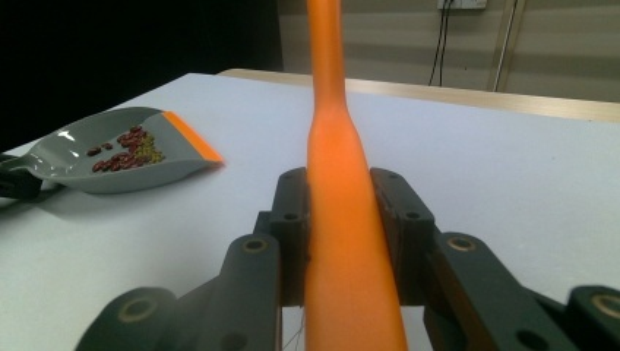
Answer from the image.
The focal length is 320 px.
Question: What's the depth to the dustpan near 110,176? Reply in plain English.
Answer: It's 27.2cm away.

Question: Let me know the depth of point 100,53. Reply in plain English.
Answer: Somewhere near 81.9cm.

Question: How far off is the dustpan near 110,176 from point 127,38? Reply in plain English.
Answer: I get 78.1cm.

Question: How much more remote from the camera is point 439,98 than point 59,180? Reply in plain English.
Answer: Around 14.3cm, I think.

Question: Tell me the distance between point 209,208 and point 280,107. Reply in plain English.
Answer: It's about 19.9cm.

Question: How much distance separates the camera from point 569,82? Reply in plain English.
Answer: Estimated at 116.7cm.

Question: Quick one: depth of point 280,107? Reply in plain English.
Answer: Looks like 41.6cm.

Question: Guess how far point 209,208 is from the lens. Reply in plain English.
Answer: I'd estimate 26.0cm.

